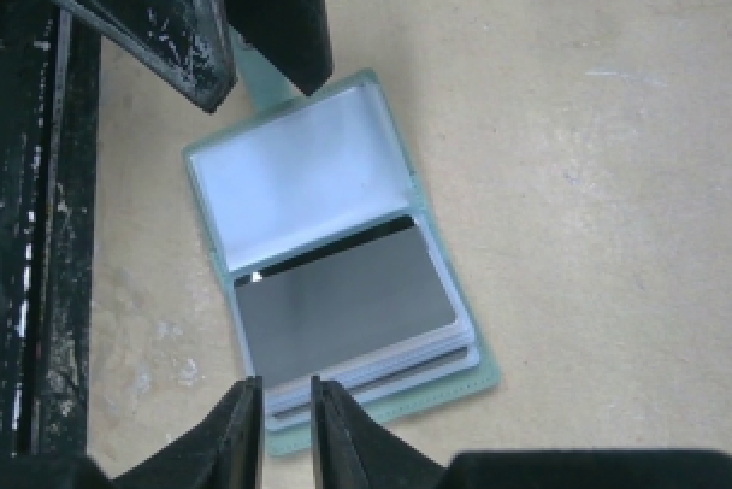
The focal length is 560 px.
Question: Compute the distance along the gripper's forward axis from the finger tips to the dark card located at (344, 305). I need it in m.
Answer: 0.080 m more.

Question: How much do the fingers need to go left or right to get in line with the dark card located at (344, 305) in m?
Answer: Roughly 0.025 m to the right.

